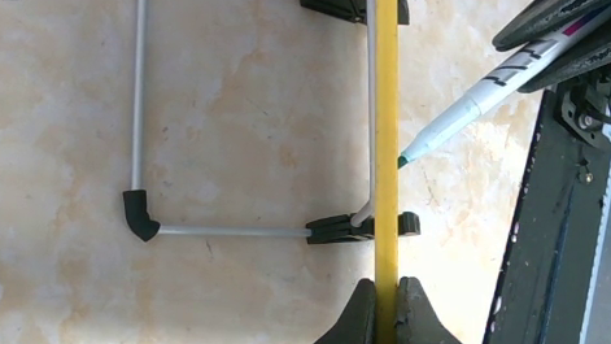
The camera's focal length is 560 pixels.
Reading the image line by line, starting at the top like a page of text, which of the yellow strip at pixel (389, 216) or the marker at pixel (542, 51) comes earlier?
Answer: the marker
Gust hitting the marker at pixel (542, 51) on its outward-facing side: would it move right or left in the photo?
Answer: left
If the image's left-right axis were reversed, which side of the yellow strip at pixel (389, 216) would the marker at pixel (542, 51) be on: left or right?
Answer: left
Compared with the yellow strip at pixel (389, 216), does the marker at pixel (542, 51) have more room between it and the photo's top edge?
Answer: no
